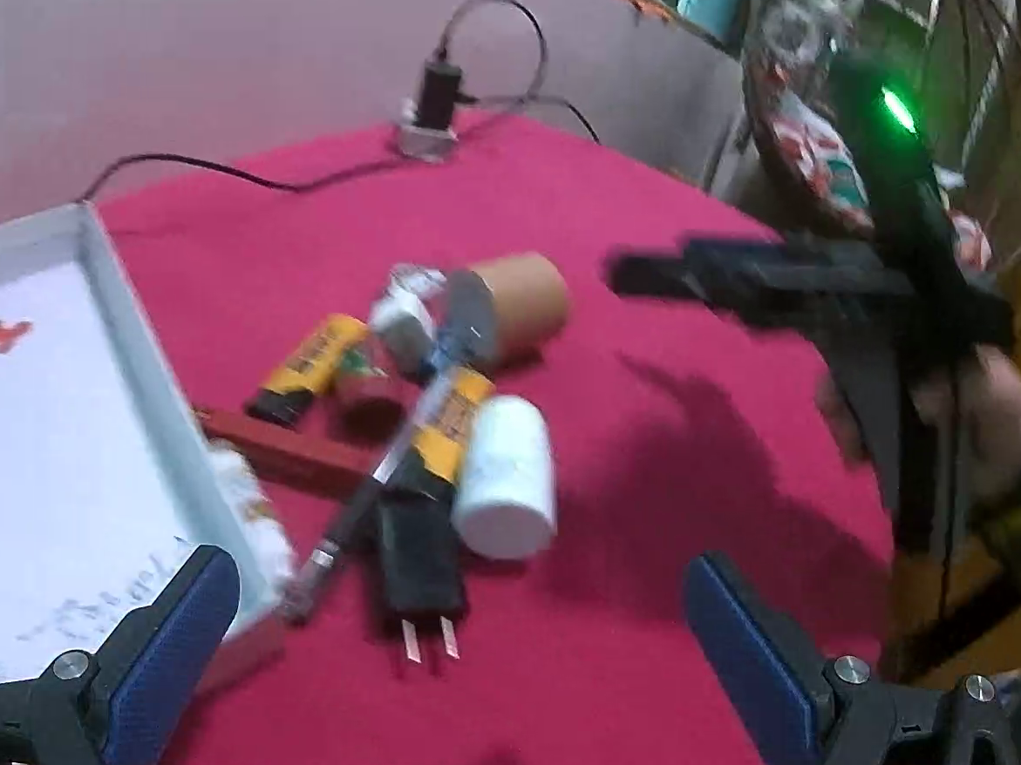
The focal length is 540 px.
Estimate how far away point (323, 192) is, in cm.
40.7
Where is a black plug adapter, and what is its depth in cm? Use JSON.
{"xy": [418, 566], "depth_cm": 18.0}
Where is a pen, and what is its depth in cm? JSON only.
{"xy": [378, 470], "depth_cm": 21.1}
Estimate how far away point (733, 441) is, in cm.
28.5
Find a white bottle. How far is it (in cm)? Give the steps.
Location: (507, 489)
Endpoints: (460, 478), (554, 478)
Apparent size = 554 - 460 = 94 px
Physical size ≈ 3.6 cm
Distance = focal length × physical size / apparent size = 540 × 3.6 / 94 = 20.7 cm
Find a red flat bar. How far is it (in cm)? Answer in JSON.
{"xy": [284, 449], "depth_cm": 21.0}
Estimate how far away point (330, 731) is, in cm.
14.5
